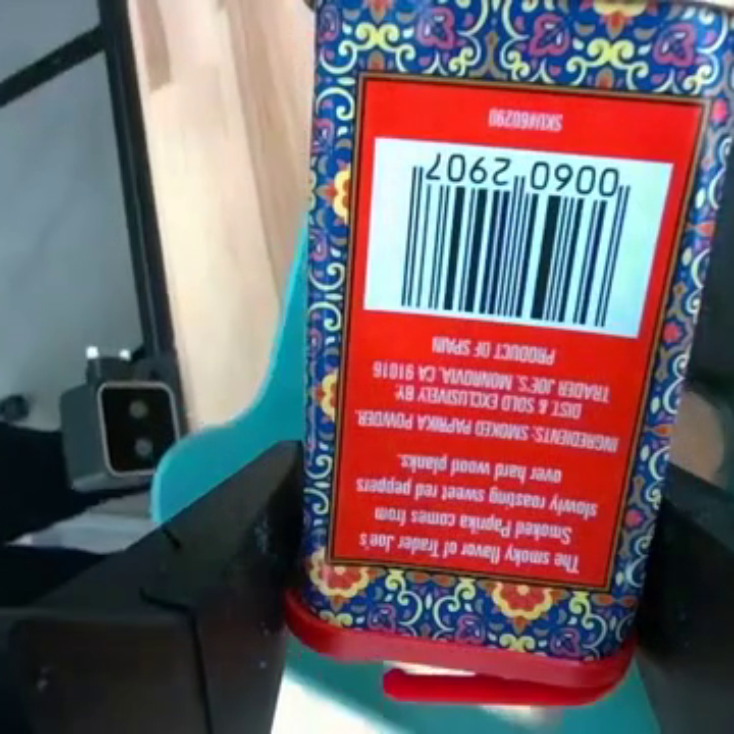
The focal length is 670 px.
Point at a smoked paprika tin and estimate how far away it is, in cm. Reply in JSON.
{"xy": [525, 119], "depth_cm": 7.0}
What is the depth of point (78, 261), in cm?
158.7
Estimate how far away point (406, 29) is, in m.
0.069
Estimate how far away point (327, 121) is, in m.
0.073
